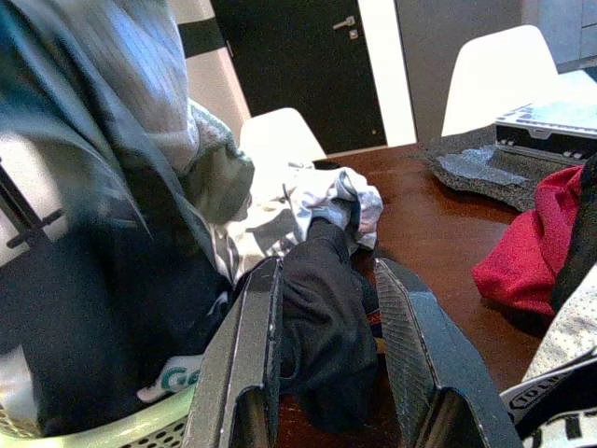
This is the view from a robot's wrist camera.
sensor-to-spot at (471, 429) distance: 0.06 m.
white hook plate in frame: No.
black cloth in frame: Yes.
